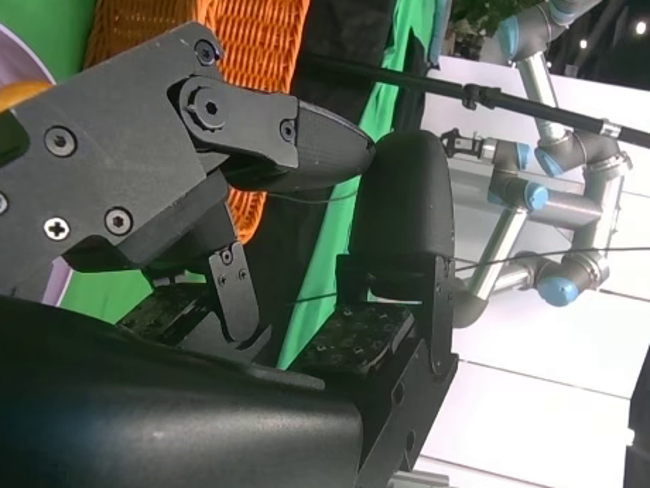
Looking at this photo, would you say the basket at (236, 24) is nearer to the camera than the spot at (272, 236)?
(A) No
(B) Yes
B
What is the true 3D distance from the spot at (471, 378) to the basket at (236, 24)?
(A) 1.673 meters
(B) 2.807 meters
A
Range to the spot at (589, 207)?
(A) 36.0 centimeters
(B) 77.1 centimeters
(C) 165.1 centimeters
C
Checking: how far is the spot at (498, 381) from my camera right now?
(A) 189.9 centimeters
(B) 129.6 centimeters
A
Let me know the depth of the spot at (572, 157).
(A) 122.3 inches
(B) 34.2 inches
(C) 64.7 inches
C
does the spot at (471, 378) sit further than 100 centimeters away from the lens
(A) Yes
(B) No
A
